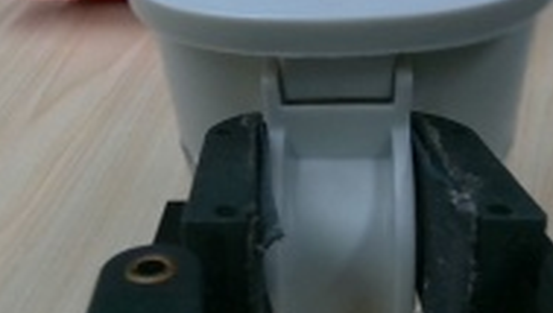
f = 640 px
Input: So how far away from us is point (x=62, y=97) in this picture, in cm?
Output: It's about 25.3 cm away.
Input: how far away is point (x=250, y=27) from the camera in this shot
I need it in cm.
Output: Roughly 8.1 cm.
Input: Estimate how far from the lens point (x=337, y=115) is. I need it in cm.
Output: Roughly 9.1 cm.
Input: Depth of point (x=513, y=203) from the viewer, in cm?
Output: 7.6 cm or so.
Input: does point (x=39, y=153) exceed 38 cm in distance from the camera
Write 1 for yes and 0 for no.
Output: 0
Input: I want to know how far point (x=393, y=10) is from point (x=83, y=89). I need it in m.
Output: It comes to 0.199 m.
